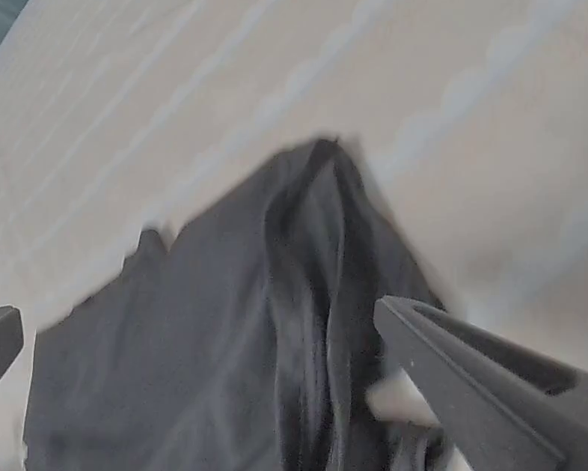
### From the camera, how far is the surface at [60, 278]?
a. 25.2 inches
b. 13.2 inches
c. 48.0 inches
b. 13.2 inches

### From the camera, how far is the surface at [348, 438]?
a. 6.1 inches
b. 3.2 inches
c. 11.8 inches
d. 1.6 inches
a. 6.1 inches

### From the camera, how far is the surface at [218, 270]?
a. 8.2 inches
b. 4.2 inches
a. 8.2 inches

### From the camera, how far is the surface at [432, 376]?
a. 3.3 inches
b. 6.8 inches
a. 3.3 inches

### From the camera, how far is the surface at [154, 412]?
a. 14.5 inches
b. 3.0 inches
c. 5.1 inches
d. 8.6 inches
d. 8.6 inches

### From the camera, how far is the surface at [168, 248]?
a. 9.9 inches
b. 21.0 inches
a. 9.9 inches

